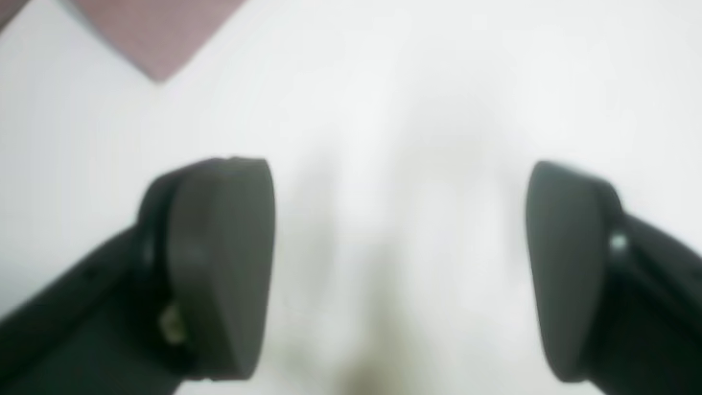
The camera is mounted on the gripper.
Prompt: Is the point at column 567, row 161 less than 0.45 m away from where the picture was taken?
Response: Yep

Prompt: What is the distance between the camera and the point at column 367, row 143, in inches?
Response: 8.0 in

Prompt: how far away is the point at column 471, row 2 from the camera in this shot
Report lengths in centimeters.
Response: 21.6 cm

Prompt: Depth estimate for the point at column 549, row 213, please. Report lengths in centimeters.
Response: 9.6 cm

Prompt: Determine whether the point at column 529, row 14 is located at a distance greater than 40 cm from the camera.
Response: Nope

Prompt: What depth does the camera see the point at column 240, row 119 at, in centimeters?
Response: 21.4 cm

